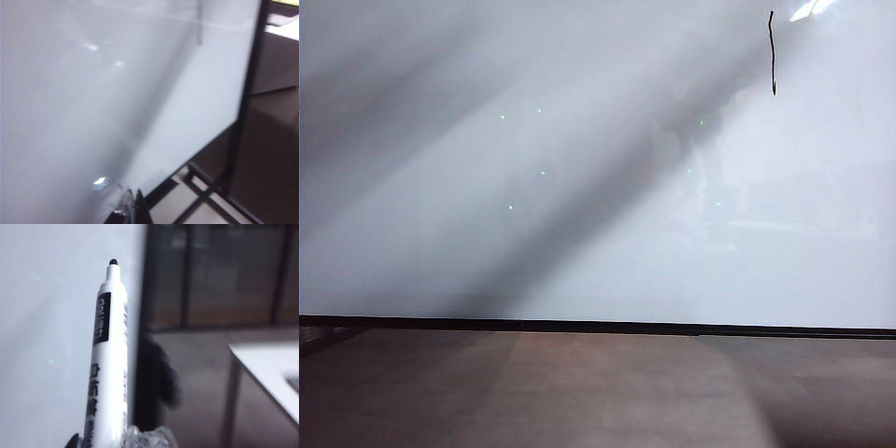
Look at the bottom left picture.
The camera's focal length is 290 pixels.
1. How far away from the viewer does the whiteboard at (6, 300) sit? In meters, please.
0.275 meters
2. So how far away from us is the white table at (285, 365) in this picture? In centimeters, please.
109.0 centimeters
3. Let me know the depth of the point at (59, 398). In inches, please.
13.0 inches
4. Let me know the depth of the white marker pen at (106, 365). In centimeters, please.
10.7 centimeters
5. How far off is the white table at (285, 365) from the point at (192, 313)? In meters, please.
1.997 meters
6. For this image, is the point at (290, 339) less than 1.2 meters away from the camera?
No
